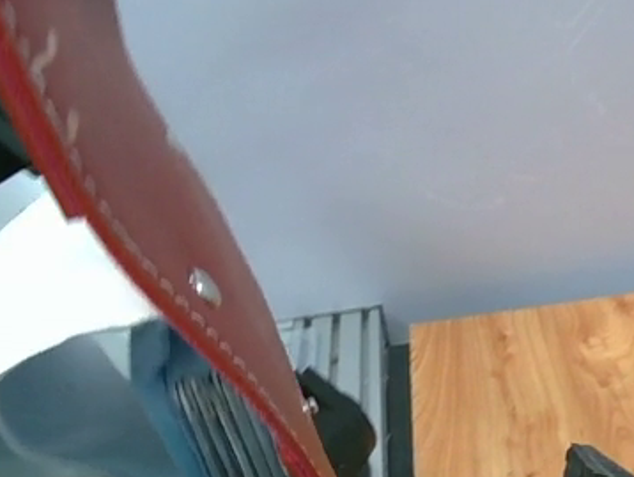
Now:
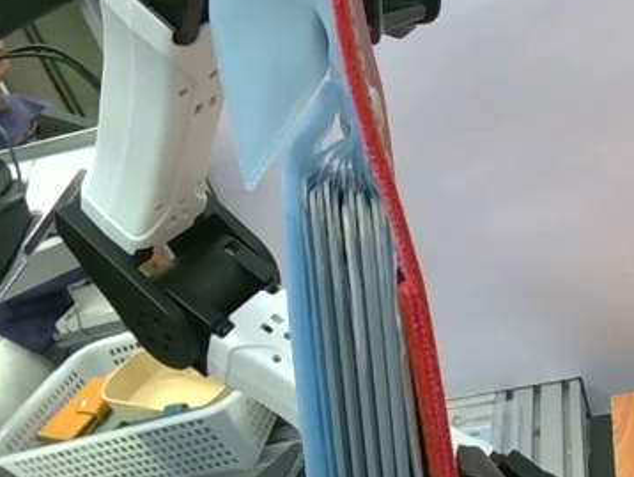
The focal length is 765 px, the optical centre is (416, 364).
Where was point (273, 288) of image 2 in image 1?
[34, 170]
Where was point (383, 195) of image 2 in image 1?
moved
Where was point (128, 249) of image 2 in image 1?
out of view
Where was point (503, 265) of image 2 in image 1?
[305, 183]
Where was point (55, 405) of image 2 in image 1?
out of view
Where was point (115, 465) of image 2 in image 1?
out of view
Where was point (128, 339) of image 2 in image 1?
out of view
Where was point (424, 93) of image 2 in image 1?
out of view
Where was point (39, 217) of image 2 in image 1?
out of view
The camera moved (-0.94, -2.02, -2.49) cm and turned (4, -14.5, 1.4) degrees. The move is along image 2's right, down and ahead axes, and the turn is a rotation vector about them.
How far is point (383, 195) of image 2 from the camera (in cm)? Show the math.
Same point in image 1: it moved, so can't triangulate
Depth by eye ≈ 11.3 cm
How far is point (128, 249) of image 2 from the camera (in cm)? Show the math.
Same point in image 1: out of view, so can't triangulate
Depth by eye ≈ 46.7 cm
